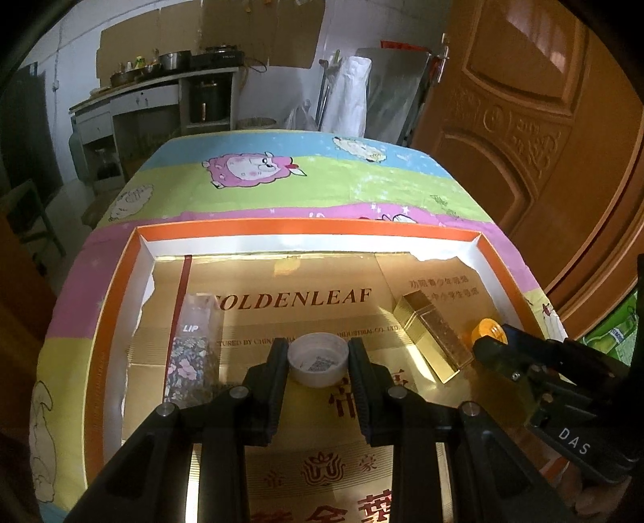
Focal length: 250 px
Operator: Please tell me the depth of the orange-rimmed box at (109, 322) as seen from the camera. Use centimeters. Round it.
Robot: approximately 10 centimeters
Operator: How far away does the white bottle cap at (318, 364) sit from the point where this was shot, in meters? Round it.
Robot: approximately 0.12 meters
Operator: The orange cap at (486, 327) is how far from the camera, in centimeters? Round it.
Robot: approximately 15 centimeters
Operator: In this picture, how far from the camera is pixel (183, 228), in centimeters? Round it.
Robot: approximately 15 centimeters
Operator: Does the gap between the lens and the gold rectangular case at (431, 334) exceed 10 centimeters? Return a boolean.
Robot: true
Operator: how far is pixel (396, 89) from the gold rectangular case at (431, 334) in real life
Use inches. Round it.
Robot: approximately 60 inches
